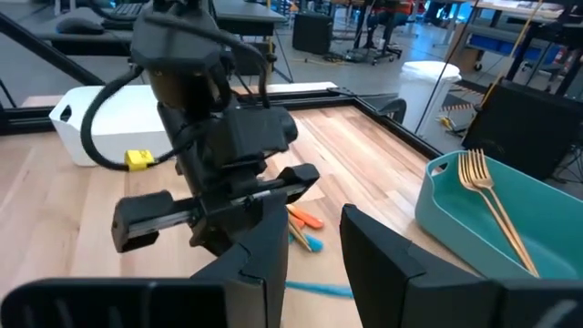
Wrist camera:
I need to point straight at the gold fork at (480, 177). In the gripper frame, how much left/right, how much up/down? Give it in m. Right by 0.261 m / down by 0.107 m.
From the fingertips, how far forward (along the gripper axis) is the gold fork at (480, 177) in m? 0.293 m.
